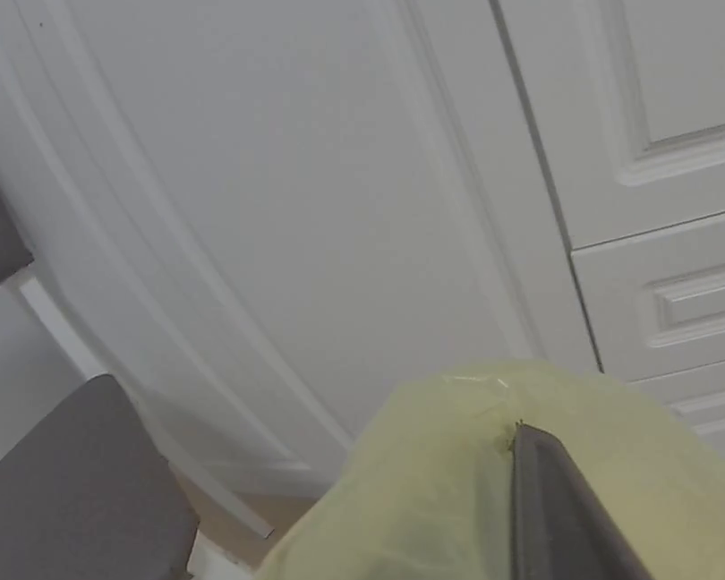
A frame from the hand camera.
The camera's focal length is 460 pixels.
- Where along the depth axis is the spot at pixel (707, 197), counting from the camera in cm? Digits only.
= 26.9
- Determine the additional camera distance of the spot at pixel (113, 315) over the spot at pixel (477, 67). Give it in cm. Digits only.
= 33.3
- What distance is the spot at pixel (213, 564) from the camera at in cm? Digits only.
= 35.0
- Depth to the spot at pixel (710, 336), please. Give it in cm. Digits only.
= 35.3
